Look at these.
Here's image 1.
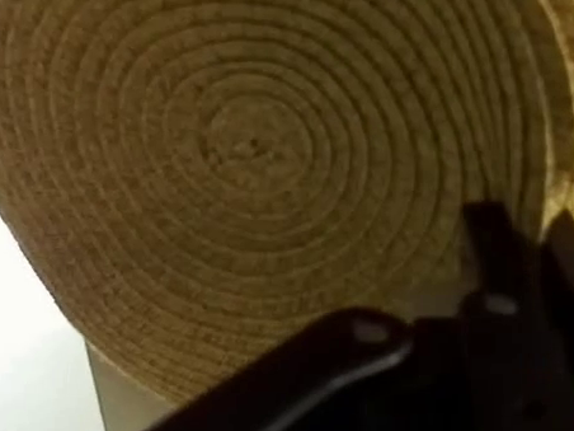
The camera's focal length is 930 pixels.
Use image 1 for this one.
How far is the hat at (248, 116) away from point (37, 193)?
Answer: About 5 cm
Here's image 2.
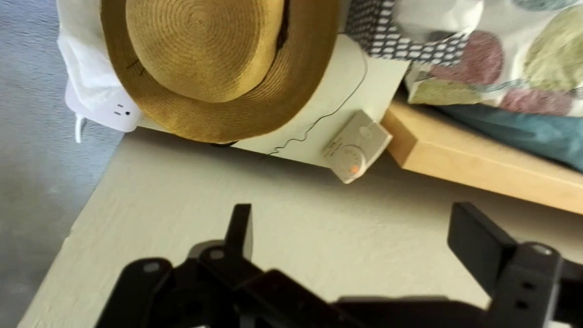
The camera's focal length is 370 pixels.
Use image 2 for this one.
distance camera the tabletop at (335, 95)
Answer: About 58 cm
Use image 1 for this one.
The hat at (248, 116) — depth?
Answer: About 17 cm
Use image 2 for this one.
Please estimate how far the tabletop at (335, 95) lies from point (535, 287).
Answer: About 51 cm
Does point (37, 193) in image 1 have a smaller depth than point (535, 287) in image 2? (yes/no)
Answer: No
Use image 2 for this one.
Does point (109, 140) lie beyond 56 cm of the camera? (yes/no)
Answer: Yes
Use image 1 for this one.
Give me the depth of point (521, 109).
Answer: About 15 cm
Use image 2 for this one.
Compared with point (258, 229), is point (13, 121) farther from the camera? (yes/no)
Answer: Yes
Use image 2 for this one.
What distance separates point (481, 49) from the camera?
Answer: About 61 cm
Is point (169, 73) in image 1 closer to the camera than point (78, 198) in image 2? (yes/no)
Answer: Yes
